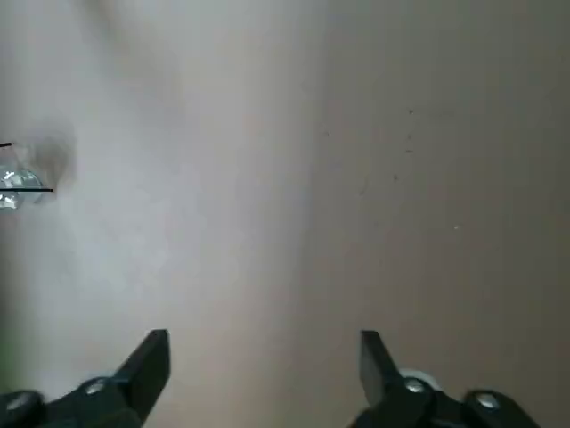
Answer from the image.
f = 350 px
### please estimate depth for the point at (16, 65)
approximately 58.5 centimetres

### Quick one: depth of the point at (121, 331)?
approximately 63.6 centimetres

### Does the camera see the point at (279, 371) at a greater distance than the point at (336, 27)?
yes

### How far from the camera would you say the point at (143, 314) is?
approximately 62.2 centimetres

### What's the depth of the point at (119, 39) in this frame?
approximately 54.6 centimetres

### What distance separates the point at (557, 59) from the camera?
approximately 44.7 centimetres

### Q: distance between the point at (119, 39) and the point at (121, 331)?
approximately 50.5 centimetres

